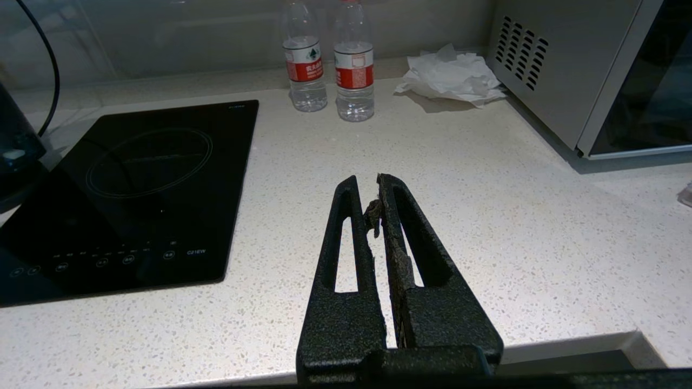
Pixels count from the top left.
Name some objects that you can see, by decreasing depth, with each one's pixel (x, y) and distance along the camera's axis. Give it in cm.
- crumpled white tissue: [445, 73], 65.9 cm
- clear plastic water bottle: [300, 28], 56.1 cm
- clear plastic water bottle: [353, 46], 53.8 cm
- black induction cooktop: [151, 199], 47.5 cm
- silver microwave oven: [610, 78], 40.2 cm

